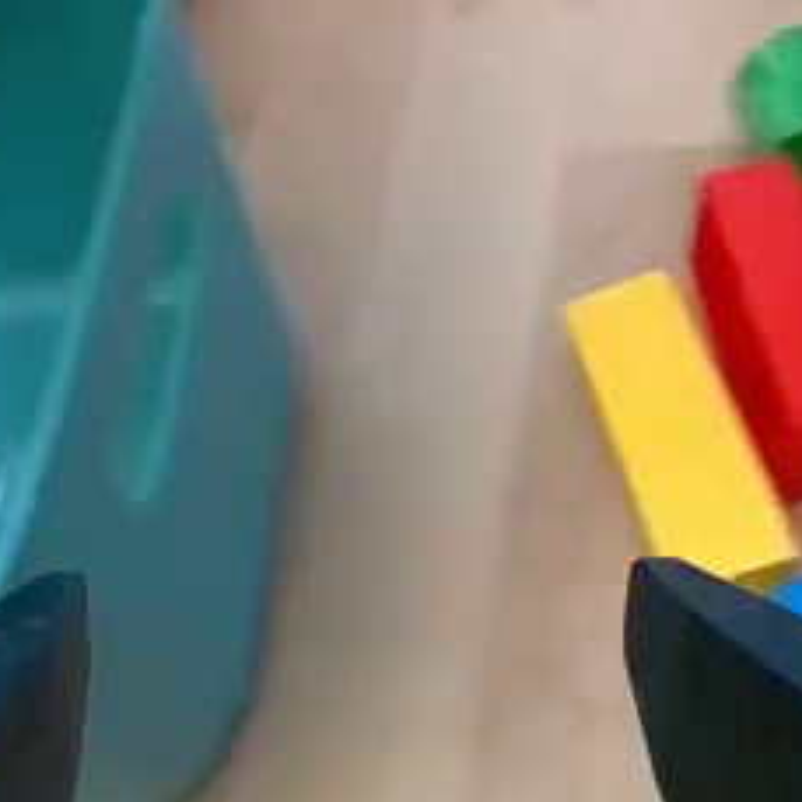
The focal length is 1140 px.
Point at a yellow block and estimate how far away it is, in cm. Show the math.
Location: (709, 513)
Edge pixels: (620, 462), (737, 415)
Span in the image = sqrt((737 - 620)^2 + (462 - 415)^2) = 126 px
True span: about 2.4 cm
Distance from the camera = focal length * true span / span in the image = 1140 * 2.4 / 126 = 21.7 cm
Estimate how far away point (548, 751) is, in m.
0.224
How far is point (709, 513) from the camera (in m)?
0.219
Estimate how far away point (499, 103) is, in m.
0.304
